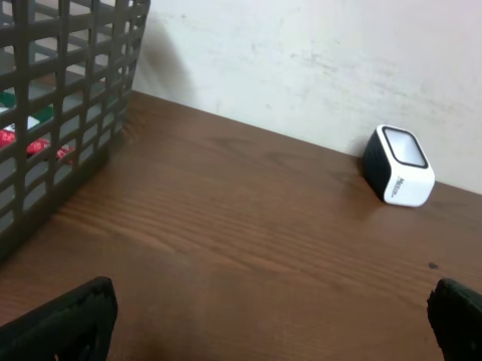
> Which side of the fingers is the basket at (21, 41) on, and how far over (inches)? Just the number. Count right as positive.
-4.8
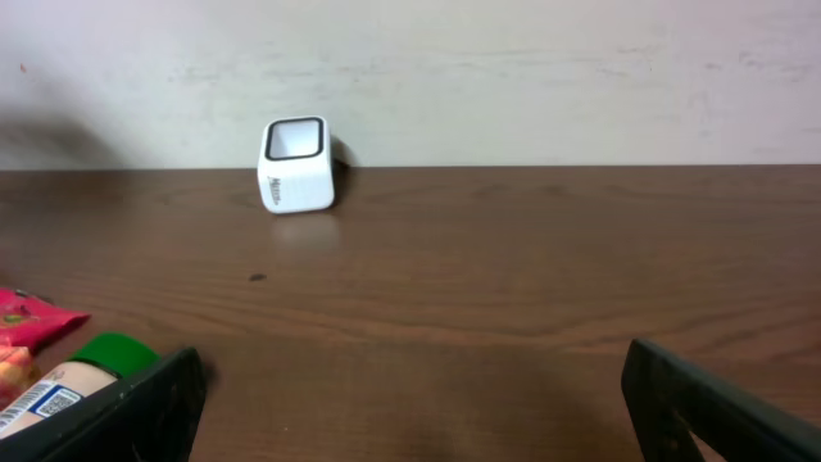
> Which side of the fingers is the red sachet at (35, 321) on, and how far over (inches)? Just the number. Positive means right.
-12.4
